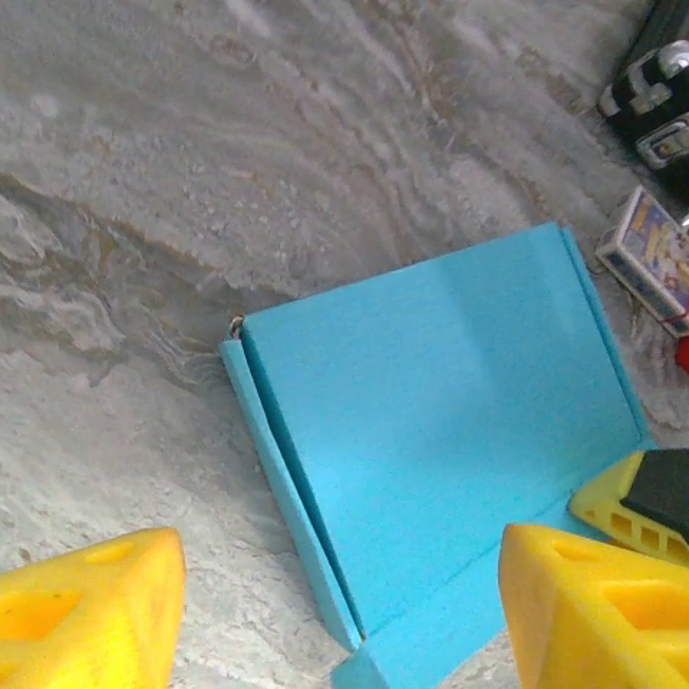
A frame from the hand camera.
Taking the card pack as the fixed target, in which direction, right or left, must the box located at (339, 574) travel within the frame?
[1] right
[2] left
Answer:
1
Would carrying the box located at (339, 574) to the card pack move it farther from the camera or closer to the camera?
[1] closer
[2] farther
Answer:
2
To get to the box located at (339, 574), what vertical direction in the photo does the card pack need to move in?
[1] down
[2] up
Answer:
1
